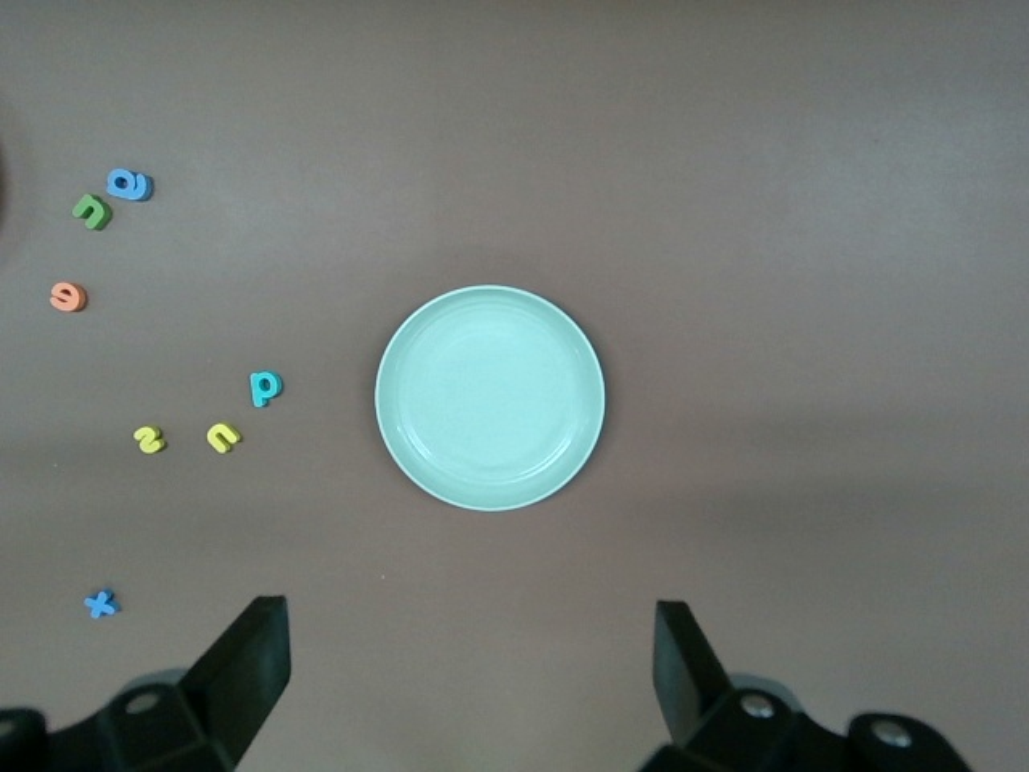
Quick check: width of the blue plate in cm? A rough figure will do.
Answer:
About 20 cm
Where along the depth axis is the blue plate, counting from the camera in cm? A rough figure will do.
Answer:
About 56 cm
